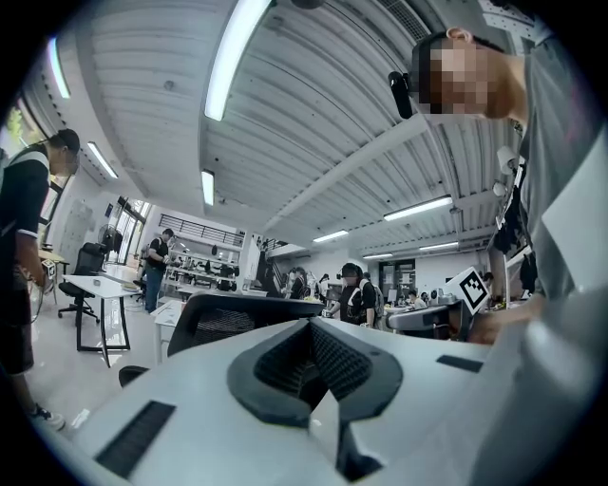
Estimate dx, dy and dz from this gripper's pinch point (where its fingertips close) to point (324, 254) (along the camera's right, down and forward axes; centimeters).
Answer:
(70.4, 37.7, 523.4)

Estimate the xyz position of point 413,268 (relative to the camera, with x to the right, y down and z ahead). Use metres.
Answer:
(4.064, 0.930, 4.606)

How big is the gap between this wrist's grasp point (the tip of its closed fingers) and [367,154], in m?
1.963

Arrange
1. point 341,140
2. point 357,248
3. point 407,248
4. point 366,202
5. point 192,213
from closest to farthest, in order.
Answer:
point 341,140 < point 366,202 < point 192,213 < point 407,248 < point 357,248

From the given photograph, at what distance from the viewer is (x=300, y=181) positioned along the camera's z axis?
95.62 inches

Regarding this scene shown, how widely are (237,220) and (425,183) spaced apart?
4812 millimetres

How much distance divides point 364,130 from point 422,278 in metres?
5.392

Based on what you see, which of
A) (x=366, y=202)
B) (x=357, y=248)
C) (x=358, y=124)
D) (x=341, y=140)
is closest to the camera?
(x=358, y=124)

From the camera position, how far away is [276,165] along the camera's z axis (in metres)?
2.090

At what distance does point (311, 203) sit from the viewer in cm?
305.2

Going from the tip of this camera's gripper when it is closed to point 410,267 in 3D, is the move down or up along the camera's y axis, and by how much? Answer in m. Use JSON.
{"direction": "down", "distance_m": 0.846}

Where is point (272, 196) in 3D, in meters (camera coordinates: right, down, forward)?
(-0.721, -1.030, 2.971)

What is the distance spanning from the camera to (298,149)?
1755 millimetres

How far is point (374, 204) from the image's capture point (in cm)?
274.1

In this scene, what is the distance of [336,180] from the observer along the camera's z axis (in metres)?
2.062

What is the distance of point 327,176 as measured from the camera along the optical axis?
2100 mm

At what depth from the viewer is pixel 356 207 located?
2.952 metres

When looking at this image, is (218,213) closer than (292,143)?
No

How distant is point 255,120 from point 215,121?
55.5 cm

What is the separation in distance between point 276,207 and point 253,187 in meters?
0.850

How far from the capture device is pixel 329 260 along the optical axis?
16.939ft

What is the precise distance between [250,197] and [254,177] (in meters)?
0.793

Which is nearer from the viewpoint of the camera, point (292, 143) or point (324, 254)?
point (292, 143)

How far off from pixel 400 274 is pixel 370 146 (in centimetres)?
493.9

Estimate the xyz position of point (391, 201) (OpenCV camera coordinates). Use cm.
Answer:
(171.4, -83.3, 253.9)

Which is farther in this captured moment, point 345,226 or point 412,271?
point 412,271

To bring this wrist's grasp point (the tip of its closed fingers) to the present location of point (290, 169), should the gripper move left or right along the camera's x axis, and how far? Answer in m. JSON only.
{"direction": "left", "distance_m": 0.255}
